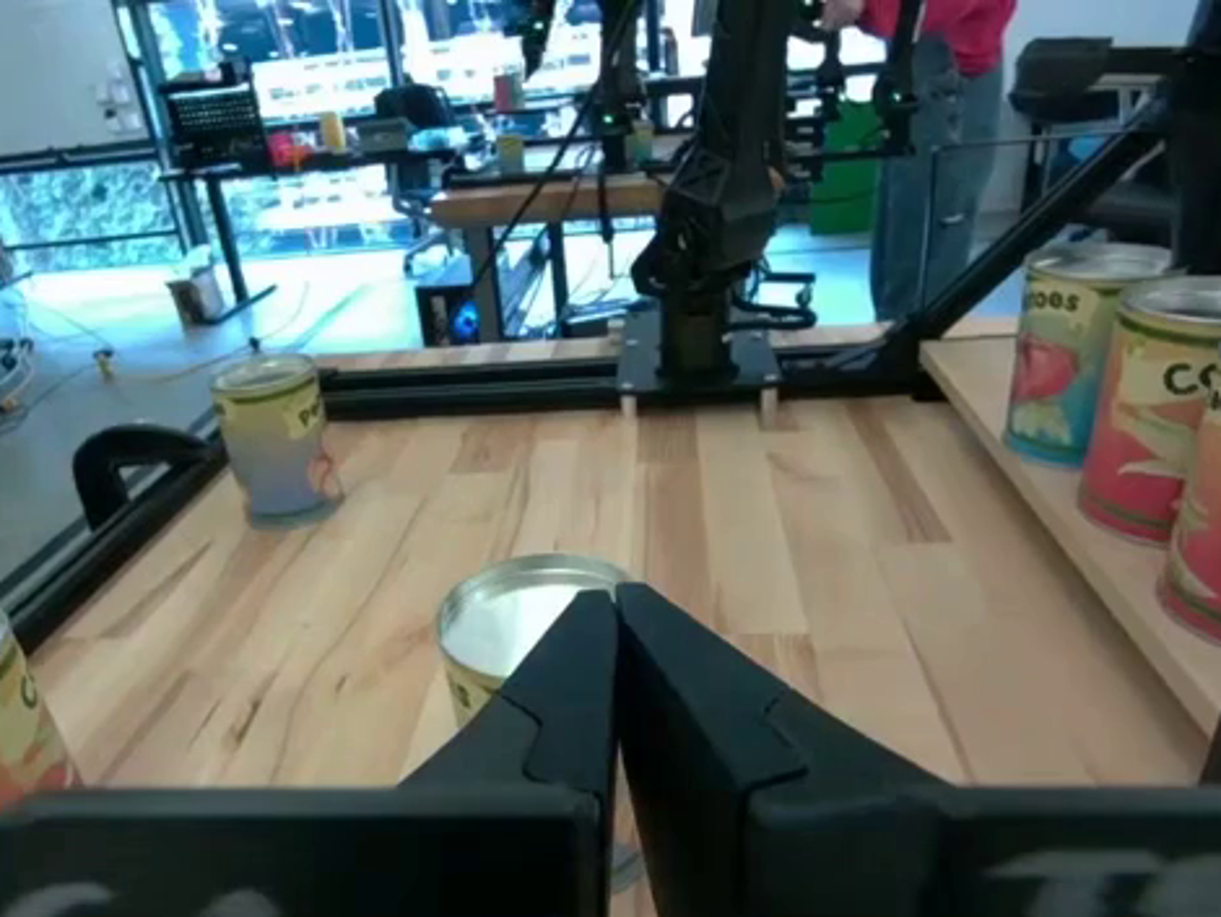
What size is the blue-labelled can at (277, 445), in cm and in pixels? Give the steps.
Real size ≈ 11.0 cm
Edges: (258, 354), (294, 522)
Size in the image = √((294 − 258)² + (522 − 354)²) = 172 px
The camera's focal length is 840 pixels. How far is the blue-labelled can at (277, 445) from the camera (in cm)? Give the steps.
Depth = focal length × real size ÷ size in the image = 840 × 11.0 ÷ 172 = 53.7 cm
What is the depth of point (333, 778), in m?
0.344
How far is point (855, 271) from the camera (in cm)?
341.2
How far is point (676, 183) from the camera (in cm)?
60.3
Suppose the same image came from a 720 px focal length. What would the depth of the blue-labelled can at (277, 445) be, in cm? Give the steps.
Depth = focal length × real size ÷ size in the image = 720 × 11.0 ÷ 172 = 46.0 cm
